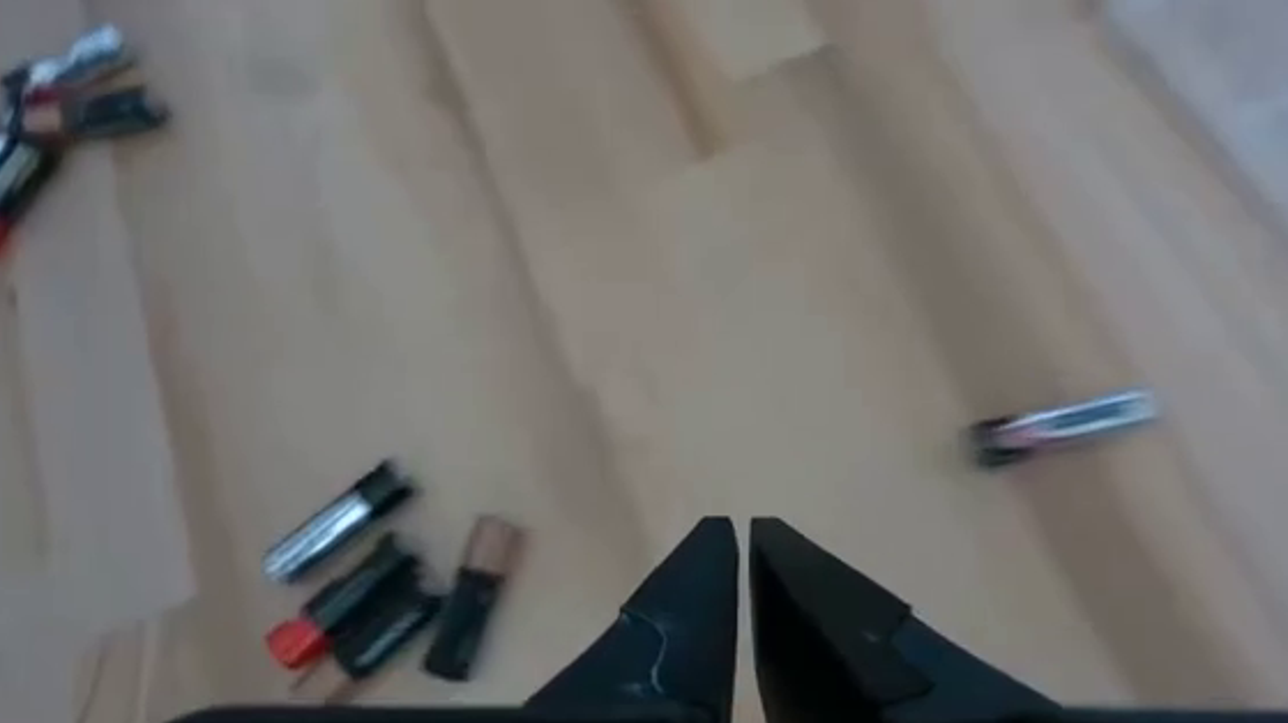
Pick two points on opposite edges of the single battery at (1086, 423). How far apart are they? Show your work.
True span ~ 5.9 cm
Endpoints: (971, 448), (1156, 409)
Apparent span = sqrt((1156 - 971)**2 + (448 - 409)**2) = 189 px
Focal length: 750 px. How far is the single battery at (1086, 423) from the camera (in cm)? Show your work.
Distance from the camera = focal length * true span / apparent span = 750 * 5.9 / 189 = 23.4 cm
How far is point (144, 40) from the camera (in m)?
0.310
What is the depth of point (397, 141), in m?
0.283
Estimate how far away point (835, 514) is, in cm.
22.8
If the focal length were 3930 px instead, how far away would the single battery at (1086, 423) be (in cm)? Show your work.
Distance from the camera = focal length * true span / apparent span = 3930 * 5.9 / 189 = 122.7 cm
